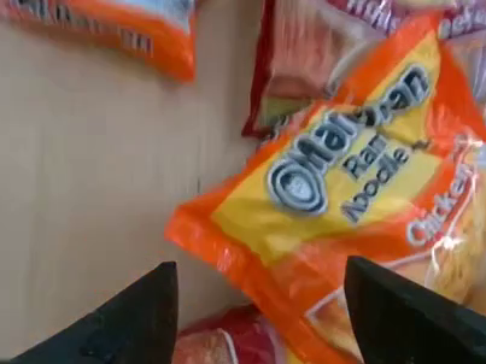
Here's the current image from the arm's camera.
To make space for a caption beside the orange-yellow chicken-flavour noodle packet at (379, 181), away from the orange noodle packet at (145, 28), should the image be padded on the right or left edge?
right
For the slowest grab of the orange-yellow chicken-flavour noodle packet at (379, 181), should the gripper parked at the left or right edge of the picture be used?
left
